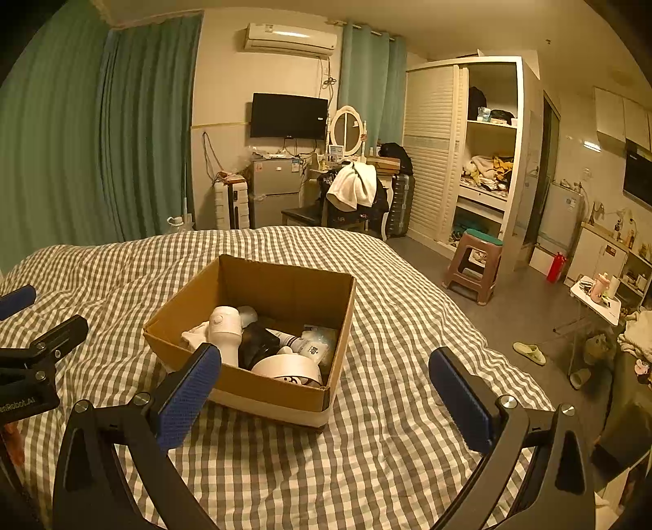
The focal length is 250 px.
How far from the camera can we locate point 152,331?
24.3 cm

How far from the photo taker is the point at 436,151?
223.0 centimetres

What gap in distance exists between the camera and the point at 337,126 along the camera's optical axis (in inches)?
88.53

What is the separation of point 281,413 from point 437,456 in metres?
0.19

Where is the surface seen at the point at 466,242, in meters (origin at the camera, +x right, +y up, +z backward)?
(1.053, 0.232, -1.665)

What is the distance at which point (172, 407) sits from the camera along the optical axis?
0.06 m

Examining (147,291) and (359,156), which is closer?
(147,291)

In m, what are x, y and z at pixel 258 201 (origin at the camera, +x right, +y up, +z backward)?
(-0.562, 0.600, -1.982)

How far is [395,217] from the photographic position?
2646 millimetres

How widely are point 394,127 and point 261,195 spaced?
1.77 m

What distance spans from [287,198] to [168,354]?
2049 mm

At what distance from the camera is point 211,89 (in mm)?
1654

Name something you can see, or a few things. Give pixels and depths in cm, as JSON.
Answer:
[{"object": "checked bed", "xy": [390, 456], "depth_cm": 23.3}, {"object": "white bottle", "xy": [224, 332], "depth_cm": 27.9}, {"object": "cardboard box", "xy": [285, 285], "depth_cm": 37.7}, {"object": "white tube", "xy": [303, 345], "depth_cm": 32.6}]

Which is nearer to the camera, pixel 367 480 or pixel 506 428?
pixel 506 428

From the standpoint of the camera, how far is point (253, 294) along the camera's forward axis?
397mm

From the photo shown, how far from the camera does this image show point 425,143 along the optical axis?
7.619ft

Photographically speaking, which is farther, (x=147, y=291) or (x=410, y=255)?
(x=410, y=255)

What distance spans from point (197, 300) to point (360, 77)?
2826 mm
